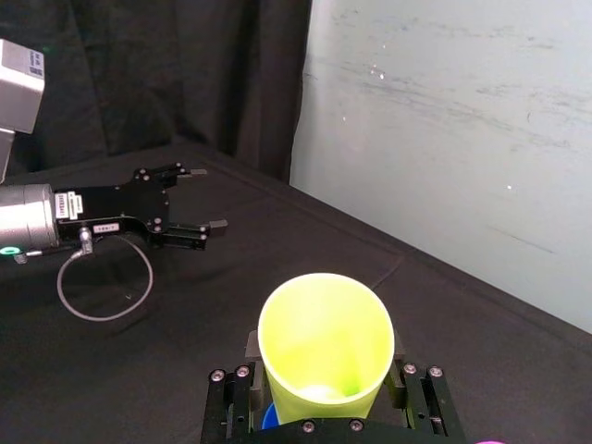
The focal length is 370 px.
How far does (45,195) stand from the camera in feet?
1.003

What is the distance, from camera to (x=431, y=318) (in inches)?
16.66

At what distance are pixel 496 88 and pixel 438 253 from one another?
0.360 meters

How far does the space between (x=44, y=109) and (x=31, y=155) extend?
0.091 m

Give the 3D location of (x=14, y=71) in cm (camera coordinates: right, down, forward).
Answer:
(-17.1, -9.4, 21.6)

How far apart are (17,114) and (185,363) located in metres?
0.243

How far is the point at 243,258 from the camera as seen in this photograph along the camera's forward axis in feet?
1.614

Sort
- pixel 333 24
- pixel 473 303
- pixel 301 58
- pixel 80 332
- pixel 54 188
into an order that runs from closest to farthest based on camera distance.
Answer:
pixel 80 332 → pixel 473 303 → pixel 54 188 → pixel 301 58 → pixel 333 24

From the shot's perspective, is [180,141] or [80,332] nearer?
[80,332]

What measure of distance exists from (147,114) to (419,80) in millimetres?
568

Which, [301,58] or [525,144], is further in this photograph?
[301,58]

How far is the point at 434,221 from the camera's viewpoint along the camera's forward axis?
0.806m

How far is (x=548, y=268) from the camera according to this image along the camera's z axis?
667 mm

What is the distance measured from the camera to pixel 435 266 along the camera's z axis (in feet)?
1.664

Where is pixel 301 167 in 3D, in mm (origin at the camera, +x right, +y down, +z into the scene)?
(4, -172, 1049)

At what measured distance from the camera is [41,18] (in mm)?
584

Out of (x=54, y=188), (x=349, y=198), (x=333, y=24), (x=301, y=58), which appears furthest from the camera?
(x=349, y=198)

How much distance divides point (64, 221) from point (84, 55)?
0.485m

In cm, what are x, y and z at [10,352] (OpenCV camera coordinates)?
(-27.1, 11.7, 33.8)

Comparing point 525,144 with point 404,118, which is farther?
point 404,118

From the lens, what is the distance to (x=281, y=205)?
2.055 ft

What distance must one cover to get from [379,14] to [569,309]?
0.682 meters

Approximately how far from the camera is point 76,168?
688 millimetres
